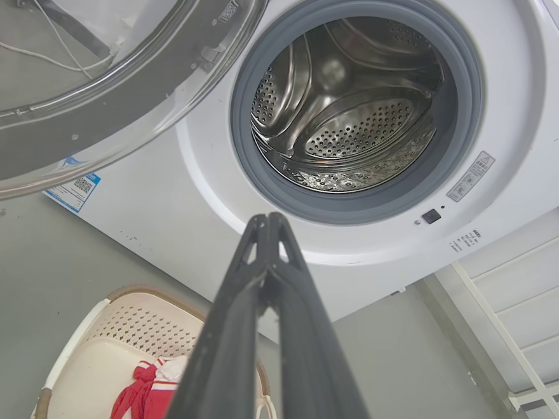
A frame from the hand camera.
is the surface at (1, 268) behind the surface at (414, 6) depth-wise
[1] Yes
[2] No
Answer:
1
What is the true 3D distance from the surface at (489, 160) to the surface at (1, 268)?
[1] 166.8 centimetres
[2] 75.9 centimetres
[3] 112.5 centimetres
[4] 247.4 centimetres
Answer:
2
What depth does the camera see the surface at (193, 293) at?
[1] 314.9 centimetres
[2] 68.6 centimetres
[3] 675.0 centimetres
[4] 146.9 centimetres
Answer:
2
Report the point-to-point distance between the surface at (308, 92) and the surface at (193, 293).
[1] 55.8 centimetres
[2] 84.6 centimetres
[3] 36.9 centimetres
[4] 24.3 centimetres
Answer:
1
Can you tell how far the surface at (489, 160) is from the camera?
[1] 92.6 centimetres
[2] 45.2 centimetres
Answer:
2
